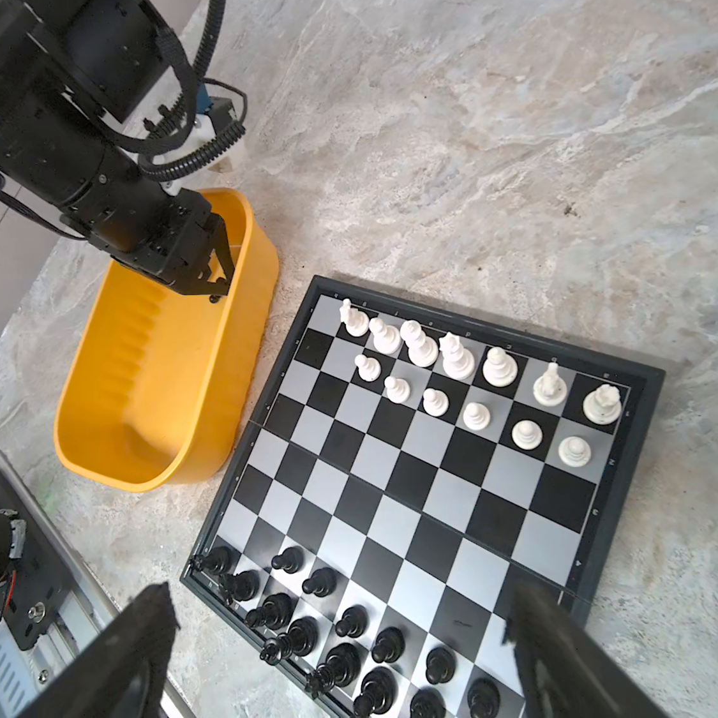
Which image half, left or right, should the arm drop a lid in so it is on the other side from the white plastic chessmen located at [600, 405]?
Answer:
Left.
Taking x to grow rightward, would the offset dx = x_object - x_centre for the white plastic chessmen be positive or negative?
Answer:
Positive.
